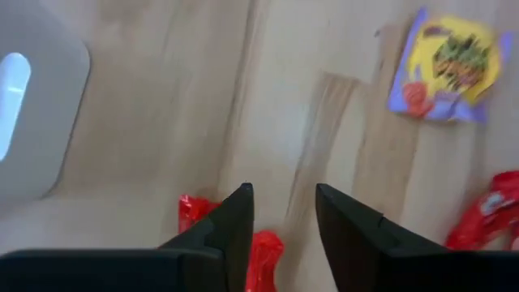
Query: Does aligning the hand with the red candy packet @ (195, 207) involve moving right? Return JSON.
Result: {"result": false}
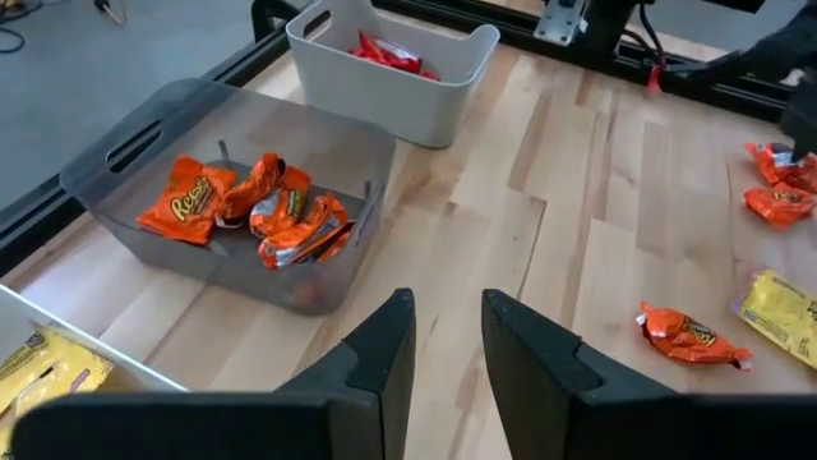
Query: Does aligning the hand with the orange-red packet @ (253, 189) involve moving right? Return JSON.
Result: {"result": false}
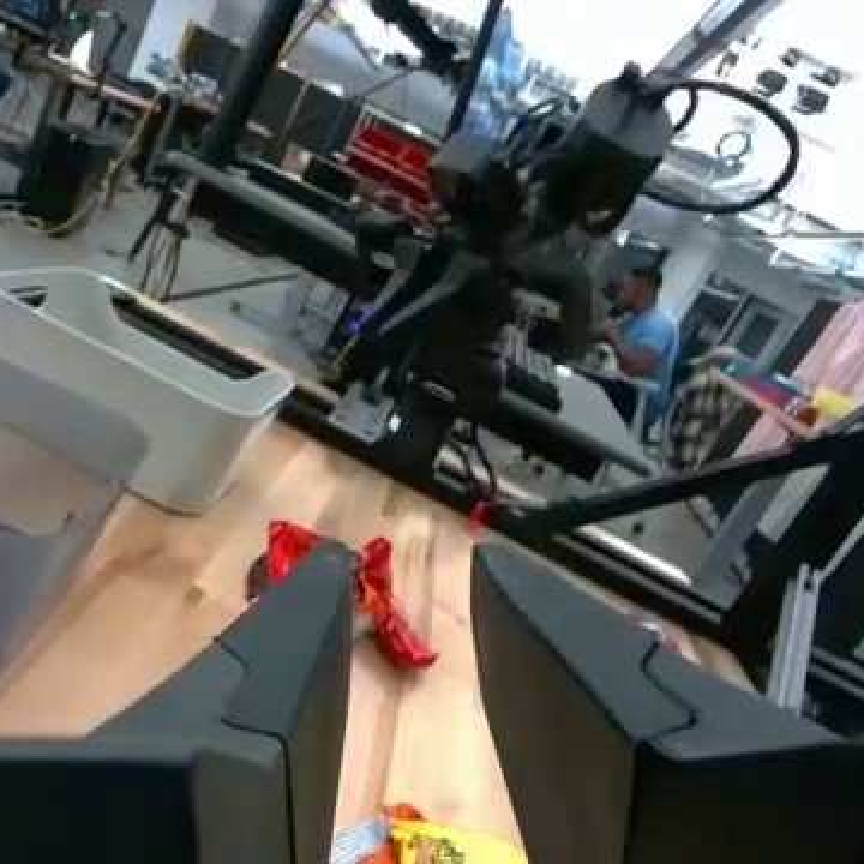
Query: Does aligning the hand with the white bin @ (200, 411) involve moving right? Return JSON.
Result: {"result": false}
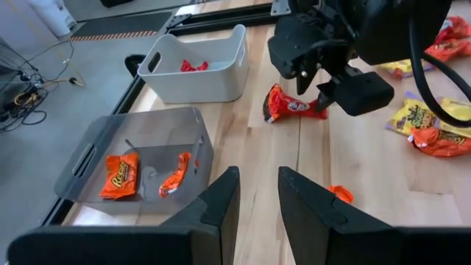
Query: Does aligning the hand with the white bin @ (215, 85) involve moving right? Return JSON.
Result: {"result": false}
